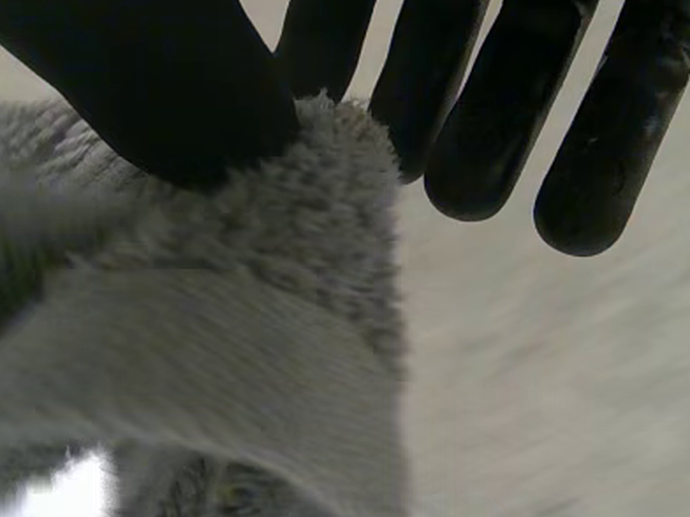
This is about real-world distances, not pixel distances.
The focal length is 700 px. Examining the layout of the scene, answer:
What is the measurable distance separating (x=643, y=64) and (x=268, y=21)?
578 millimetres

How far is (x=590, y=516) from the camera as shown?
1.697ft

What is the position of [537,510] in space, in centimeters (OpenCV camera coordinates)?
(14.8, 19.4, 53.2)

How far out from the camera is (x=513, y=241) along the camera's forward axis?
54.7cm

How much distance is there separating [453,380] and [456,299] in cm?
6.5

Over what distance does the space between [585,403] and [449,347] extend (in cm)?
11.2

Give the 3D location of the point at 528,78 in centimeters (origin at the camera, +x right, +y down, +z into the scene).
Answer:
(3.4, -3.3, 12.6)

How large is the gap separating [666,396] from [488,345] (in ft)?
0.44

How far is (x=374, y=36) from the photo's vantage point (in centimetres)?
60.5

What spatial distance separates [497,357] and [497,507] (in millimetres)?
116

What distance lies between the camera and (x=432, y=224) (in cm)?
57.6

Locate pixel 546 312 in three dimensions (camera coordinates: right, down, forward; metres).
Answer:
(0.156, 0.042, 0.535)

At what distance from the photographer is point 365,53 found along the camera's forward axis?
608 millimetres

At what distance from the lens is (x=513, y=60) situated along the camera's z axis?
4.93 inches

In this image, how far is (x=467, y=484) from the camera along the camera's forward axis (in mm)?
555

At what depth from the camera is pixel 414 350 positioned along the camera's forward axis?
577 mm

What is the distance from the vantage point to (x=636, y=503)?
50.4 cm
